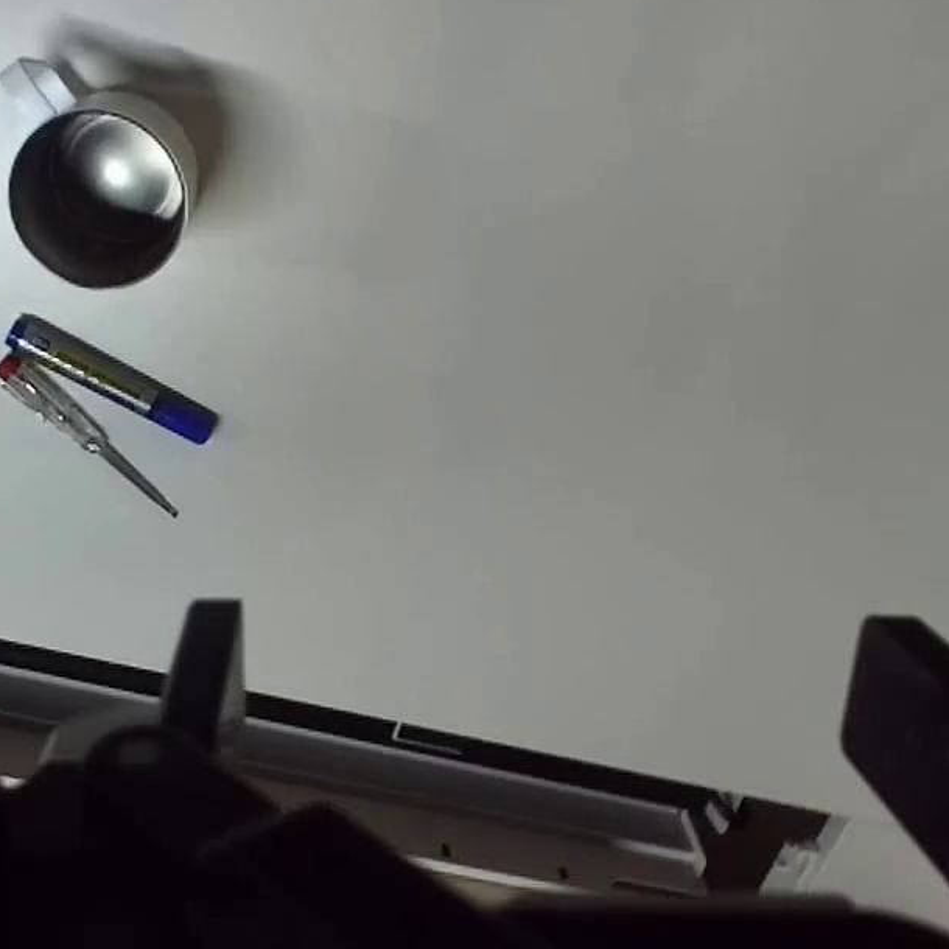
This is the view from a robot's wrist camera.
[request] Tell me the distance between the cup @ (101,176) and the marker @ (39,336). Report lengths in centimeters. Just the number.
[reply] 10.1
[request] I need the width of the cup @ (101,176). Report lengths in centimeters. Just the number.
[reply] 8.9
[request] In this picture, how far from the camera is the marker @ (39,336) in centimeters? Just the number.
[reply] 65.6
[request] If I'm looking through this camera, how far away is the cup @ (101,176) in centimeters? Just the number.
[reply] 61.3
